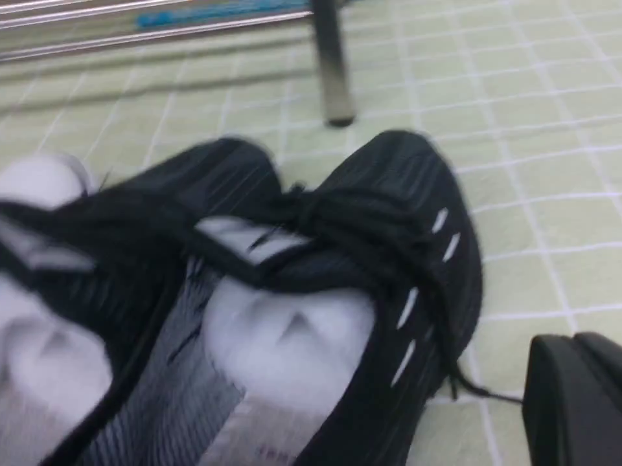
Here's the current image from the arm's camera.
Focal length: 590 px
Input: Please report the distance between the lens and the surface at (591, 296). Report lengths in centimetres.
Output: Approx. 28.1 cm.
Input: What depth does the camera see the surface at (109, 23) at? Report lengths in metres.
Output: Approx. 0.656 m.
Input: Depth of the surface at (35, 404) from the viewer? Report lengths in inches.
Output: Approx. 9.2 in.
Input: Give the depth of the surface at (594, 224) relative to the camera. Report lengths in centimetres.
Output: Approx. 31.6 cm.
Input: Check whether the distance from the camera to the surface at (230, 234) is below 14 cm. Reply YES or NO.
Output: NO.
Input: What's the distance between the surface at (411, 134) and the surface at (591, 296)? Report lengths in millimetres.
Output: Approx. 125 mm.
